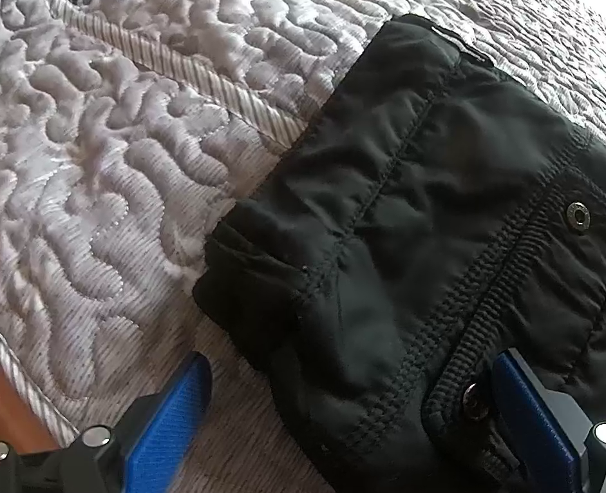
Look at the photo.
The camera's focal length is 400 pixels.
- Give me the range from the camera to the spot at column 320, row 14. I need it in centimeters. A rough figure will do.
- 20 centimeters
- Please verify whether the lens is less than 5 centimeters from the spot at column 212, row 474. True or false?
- False
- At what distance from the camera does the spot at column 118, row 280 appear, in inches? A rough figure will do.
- 5 inches
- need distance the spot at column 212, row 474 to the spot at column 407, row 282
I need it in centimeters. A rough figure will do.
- 9 centimeters
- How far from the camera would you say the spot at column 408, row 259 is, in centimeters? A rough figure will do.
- 12 centimeters
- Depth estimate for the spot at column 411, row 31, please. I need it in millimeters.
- 143 millimeters
